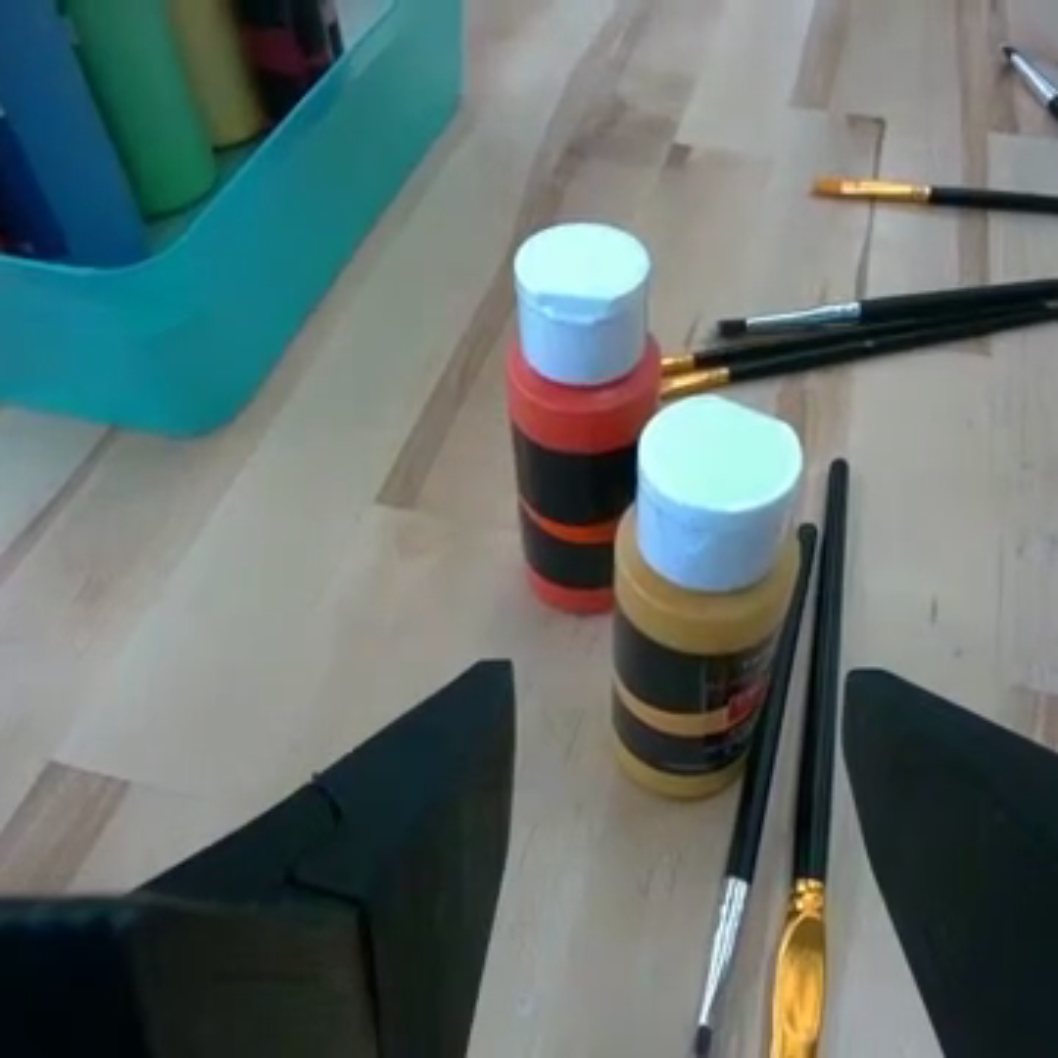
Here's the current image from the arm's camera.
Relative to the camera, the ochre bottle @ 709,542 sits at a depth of 158 millimetres.
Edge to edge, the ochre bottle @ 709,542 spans 32 millimetres.
